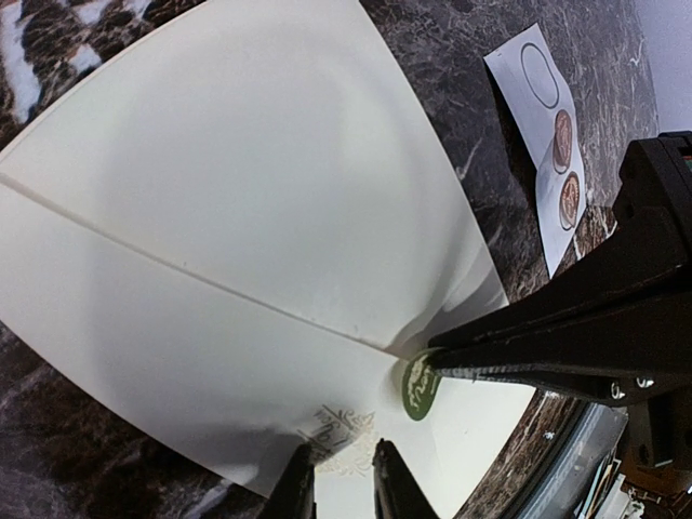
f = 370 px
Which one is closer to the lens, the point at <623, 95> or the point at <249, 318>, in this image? the point at <249, 318>
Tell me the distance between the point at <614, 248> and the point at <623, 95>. 29.7 centimetres
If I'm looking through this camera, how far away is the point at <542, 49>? 14.2 centimetres
